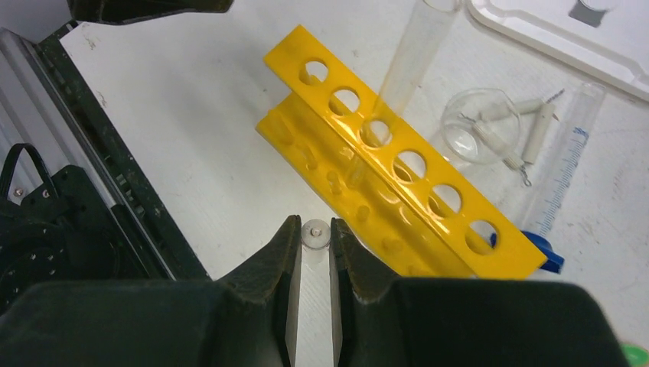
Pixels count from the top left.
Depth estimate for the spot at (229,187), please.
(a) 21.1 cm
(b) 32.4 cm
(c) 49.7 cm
(b) 32.4 cm
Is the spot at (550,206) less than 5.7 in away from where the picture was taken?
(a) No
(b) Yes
(a) No
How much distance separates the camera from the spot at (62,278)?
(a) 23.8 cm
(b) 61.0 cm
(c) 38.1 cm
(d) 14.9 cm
(a) 23.8 cm
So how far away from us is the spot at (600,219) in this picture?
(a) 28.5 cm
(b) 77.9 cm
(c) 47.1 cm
(a) 28.5 cm
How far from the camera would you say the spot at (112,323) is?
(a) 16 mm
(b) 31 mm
(b) 31 mm
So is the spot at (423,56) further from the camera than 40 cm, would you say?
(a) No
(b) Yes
(a) No
